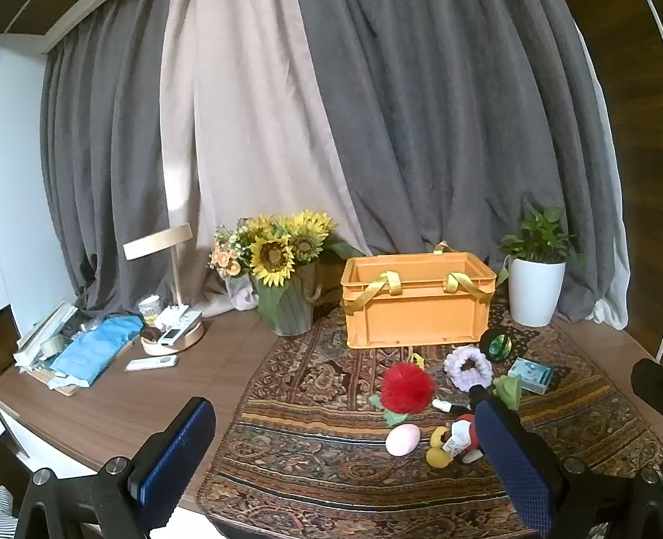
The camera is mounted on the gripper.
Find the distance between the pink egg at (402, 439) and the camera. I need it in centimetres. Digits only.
34.3
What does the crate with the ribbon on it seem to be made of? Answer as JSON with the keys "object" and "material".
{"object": "crate", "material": "plastic"}
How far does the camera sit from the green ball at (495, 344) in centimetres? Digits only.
48.6
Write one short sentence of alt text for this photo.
Two dark gripper arms reach toward a table with a patterned rug, small colorful items, a plastic crate and plants in front of curtains.
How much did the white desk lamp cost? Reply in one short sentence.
I can't tell what the lamp cost from a photo.
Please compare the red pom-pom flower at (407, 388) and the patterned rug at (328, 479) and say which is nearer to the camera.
patterned rug
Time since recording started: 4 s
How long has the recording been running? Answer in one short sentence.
The recording has been running for 4 seconds.
